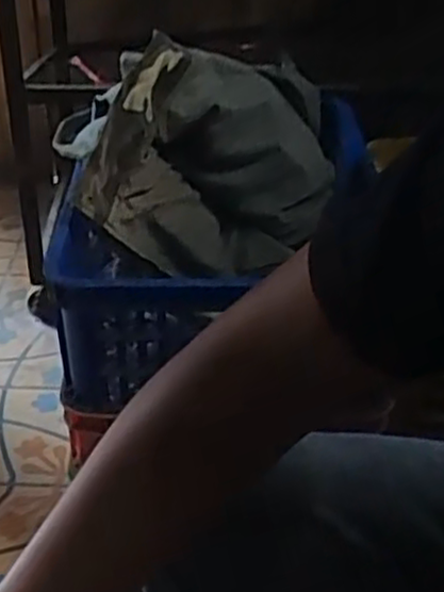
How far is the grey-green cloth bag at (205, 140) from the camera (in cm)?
104.0
